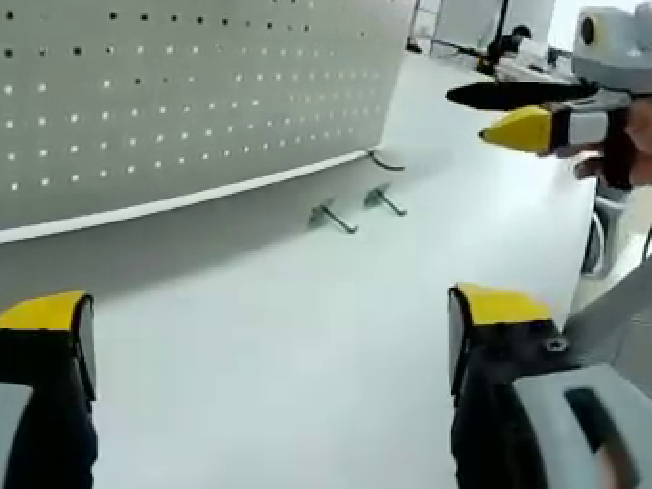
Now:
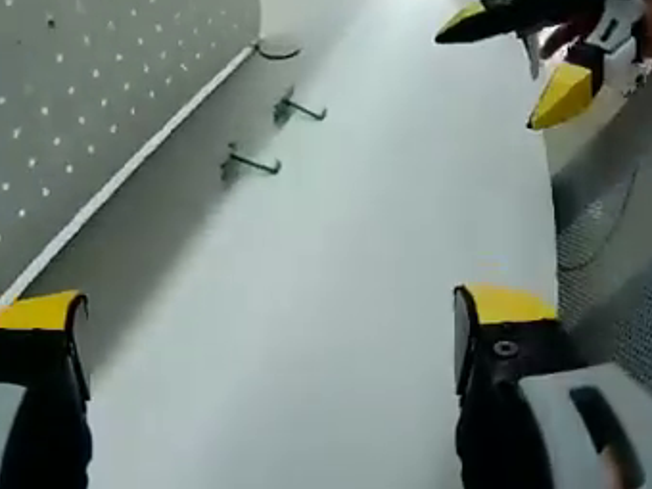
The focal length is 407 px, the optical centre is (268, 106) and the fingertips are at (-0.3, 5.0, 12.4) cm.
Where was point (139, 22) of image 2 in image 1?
[280, 86]
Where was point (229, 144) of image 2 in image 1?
[327, 199]
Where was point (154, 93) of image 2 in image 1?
[268, 145]
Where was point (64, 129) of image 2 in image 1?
[193, 130]
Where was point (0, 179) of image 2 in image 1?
[132, 134]
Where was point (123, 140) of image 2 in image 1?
[230, 166]
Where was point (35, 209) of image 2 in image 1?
[143, 173]
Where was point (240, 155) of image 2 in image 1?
[331, 210]
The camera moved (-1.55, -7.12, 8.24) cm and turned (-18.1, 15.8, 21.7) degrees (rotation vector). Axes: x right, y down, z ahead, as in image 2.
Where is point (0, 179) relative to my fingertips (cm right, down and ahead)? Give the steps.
Same point in image 1: (132, 134)
Lens distortion: too large to triangulate
Depth by eye: about 21.3 cm
Right of the camera: about -16.8 cm
Down from the camera: about 4.6 cm
Offset = (right, down, depth) - fingertips = (-16.8, 4.6, 21.3) - (-0.3, 5.0, 12.4) = (-16.5, -0.4, 8.9) cm
Between the fingers? no
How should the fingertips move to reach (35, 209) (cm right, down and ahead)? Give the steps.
Same point in image 1: (143, 173)
Lens distortion: too large to triangulate
Depth by eye: about 24.4 cm
Right of the camera: about -16.3 cm
Down from the camera: about 7.2 cm
Offset = (right, down, depth) - fingertips = (-16.3, 7.2, 24.4) - (-0.3, 5.0, 12.4) = (-16.0, 2.2, 12.0) cm
Between the fingers? no
